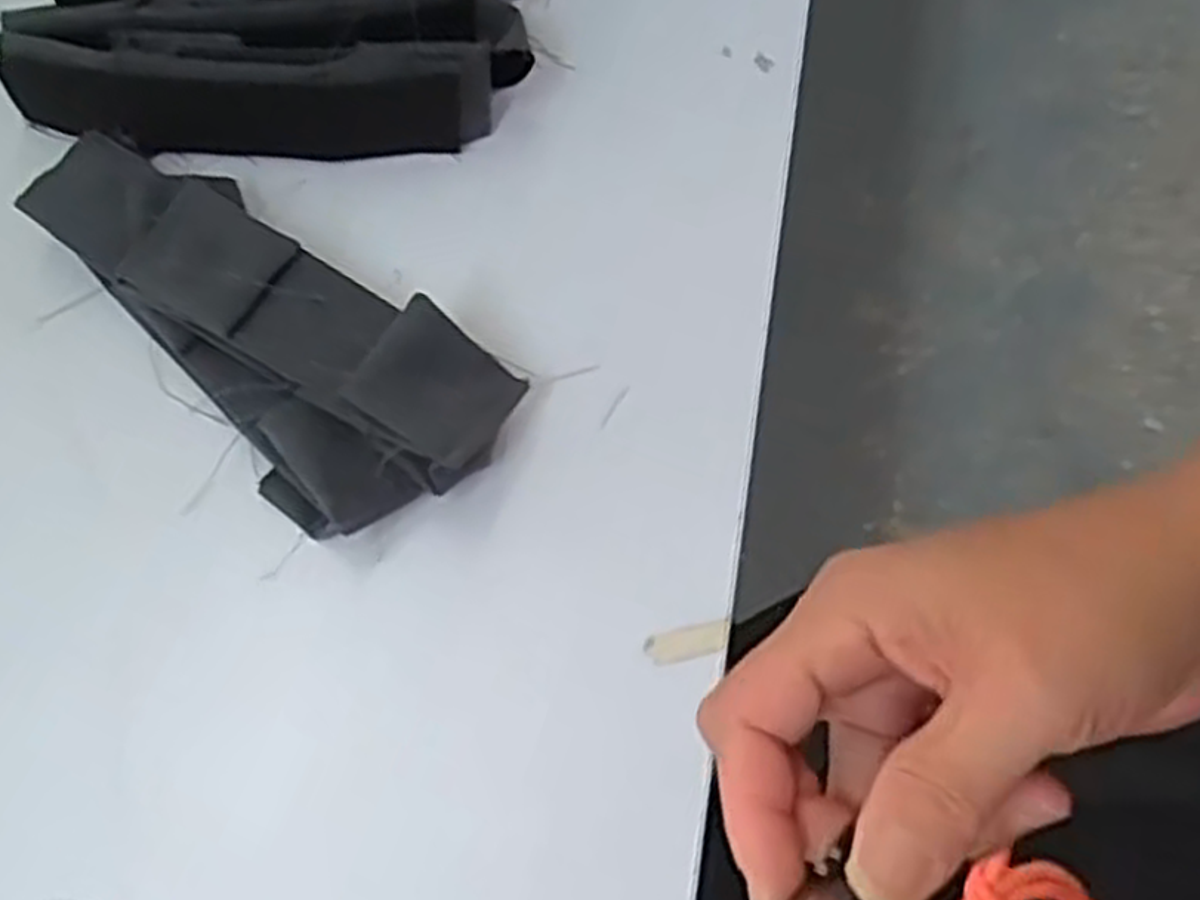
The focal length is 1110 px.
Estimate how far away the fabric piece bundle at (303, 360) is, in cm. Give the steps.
Edge pixels: (66, 153), (455, 487)
Physical size ≈ 18.4 cm
Size in the image = √((455 - 66)² + (487 - 153)²) = 513 px
Distance = focal length × physical size / size in the image = 1110 × 18.4 / 513 = 39.8 cm
